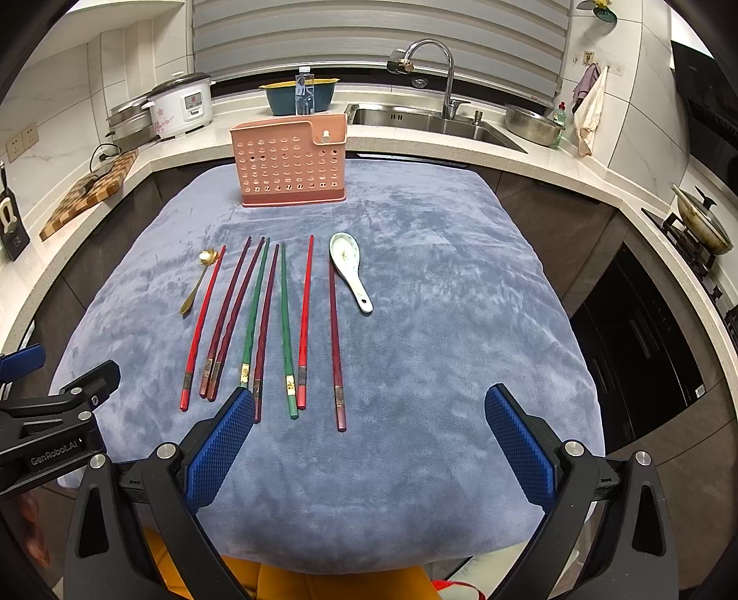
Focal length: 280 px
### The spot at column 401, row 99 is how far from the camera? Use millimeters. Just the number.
947

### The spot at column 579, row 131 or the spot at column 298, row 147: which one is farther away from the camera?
spot at column 579, row 131

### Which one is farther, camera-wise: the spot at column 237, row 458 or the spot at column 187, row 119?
spot at column 187, row 119

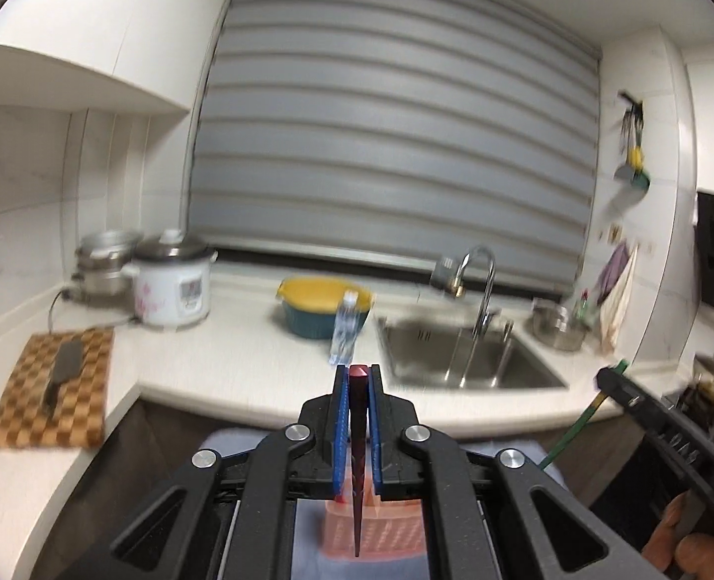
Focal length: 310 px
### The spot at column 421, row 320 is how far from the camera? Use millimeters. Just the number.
1094

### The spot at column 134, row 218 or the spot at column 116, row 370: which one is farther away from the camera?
spot at column 134, row 218

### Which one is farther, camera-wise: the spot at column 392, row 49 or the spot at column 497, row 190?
spot at column 497, row 190

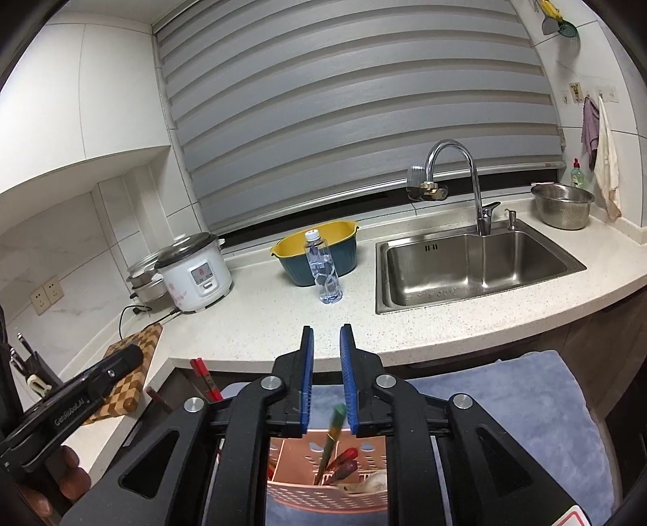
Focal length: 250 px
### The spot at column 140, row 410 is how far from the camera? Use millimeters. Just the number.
425

